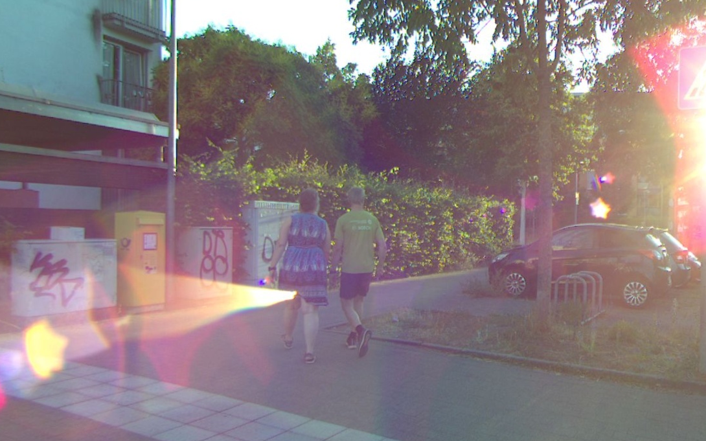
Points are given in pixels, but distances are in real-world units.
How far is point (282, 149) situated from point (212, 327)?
978 cm

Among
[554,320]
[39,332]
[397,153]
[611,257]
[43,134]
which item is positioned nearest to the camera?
[39,332]

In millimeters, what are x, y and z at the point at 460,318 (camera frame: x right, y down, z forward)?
(1505, 1322, 8852)

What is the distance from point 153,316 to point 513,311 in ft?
16.0

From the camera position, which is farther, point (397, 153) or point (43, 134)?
point (397, 153)

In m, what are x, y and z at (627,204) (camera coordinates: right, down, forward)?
(27.54, -1.58, 61.78)

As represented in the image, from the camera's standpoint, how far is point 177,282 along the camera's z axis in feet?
31.6

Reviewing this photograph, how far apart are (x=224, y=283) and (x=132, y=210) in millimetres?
1650

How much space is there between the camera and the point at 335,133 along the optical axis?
57.2ft

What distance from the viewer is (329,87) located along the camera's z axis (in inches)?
733

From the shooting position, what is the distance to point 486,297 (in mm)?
11156

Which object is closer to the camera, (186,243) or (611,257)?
(186,243)

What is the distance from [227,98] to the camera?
15.9 metres

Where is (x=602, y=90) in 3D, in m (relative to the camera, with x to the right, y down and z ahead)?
(7.66, -3.85, 19.01)

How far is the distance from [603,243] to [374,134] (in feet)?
33.2

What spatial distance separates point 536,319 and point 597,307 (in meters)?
2.83

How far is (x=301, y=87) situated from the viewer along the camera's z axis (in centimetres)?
1831

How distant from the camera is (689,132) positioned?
16.3 m

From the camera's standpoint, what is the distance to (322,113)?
18089 millimetres

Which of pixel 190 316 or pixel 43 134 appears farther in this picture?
pixel 43 134

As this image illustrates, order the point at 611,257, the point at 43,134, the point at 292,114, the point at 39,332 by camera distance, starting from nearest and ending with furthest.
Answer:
the point at 39,332, the point at 43,134, the point at 611,257, the point at 292,114

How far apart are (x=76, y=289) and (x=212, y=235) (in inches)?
84.3

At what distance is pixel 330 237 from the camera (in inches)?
255
